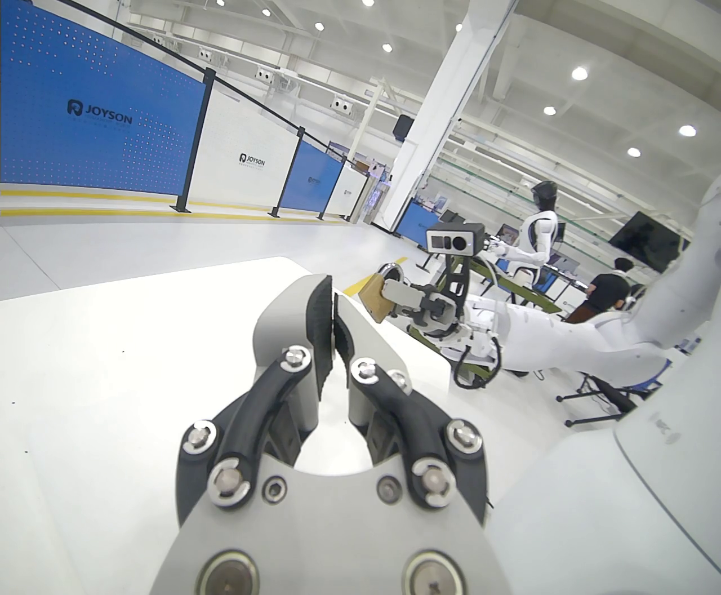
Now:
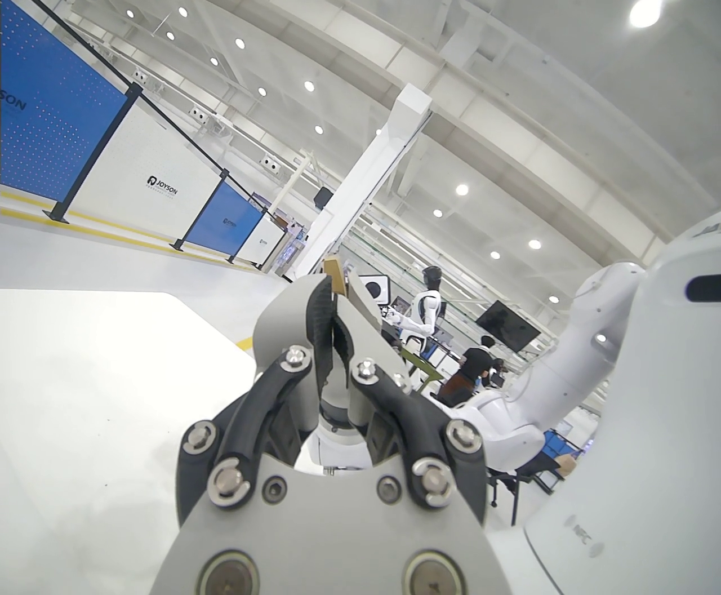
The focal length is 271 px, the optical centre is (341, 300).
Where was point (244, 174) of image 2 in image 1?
[317, 124]
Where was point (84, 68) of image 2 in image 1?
[164, 68]
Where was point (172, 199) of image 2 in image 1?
[262, 171]
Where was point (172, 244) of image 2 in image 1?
[270, 213]
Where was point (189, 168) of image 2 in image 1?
[270, 135]
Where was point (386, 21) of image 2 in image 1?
out of view
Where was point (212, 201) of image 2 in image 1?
[295, 163]
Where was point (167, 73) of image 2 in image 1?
[226, 42]
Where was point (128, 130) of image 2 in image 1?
[214, 115]
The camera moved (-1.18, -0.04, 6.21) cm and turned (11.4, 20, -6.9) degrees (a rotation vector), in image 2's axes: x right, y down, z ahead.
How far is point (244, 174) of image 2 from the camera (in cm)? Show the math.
In image 1: (317, 124)
Lens distortion: small
Without the rotation = (317, 124) rotated by (-11.4, -20, 6.9) degrees = (241, 176)
Shift in x = 241 - 244 = -3 px, too small to triangulate
Depth by eye ≈ 591.5 cm
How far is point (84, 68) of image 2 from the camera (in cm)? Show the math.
In image 1: (164, 68)
Lens distortion: too large to triangulate
Depth by eye ≈ 142.3 cm
